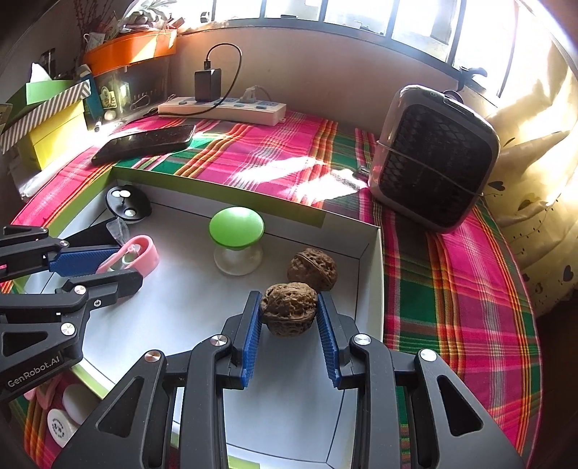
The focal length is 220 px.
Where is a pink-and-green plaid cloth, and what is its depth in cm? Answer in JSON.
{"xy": [456, 298], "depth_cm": 15.2}
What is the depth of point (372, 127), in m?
0.406
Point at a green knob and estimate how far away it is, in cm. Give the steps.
Pixel: (237, 227)
Endpoints: (208, 228), (264, 228)
Span in pixels = 264 - 208 = 56 px
Physical span ≈ 3.3 cm
Distance from the camera = focal length · physical span / span in pixels = 220 · 3.3 / 56 = 13.0 cm
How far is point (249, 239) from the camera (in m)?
0.124
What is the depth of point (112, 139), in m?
0.252
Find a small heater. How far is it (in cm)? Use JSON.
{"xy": [436, 152], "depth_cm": 15.2}
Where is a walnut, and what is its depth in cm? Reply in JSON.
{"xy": [288, 305], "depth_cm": 10.4}
